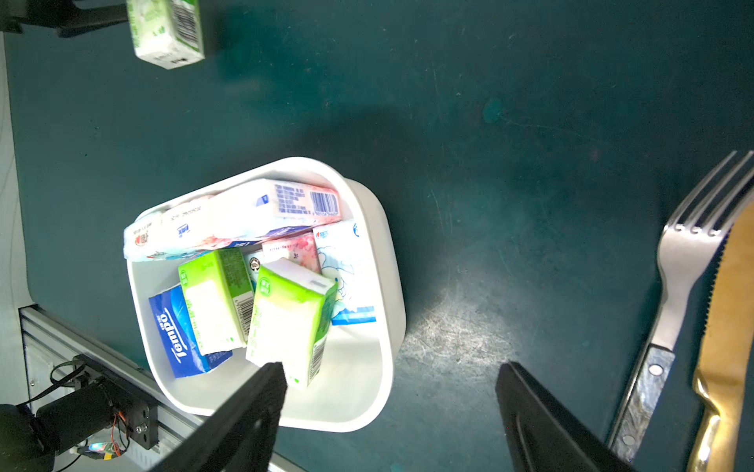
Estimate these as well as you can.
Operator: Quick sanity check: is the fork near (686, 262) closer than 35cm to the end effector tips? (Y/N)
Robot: Y
